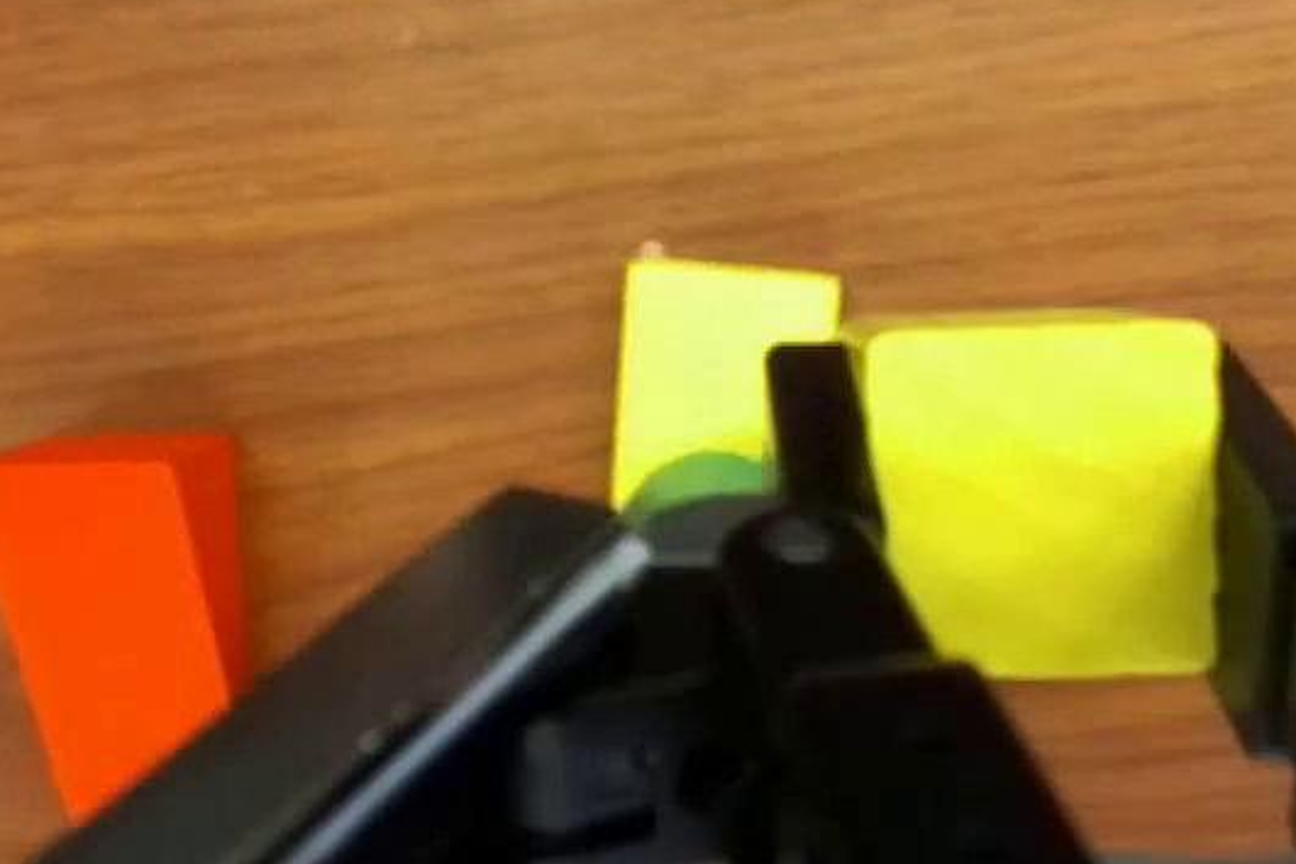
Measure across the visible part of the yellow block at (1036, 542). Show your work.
Real size ~ 3.2 cm
Opposite edges: (1036, 316), (1036, 677)
Apparent size = 677 - 316 = 361 px
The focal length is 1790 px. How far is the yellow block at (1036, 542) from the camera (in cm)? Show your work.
Distance from the camera = focal length * real size / apparent size = 1790 * 3.2 / 361 = 15.9 cm
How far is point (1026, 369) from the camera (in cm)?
15.8
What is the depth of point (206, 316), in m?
0.270
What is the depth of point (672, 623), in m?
0.128
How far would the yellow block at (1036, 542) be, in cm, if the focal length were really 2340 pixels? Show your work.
Distance from the camera = focal length * real size / apparent size = 2340 * 3.2 / 361 = 20.7 cm
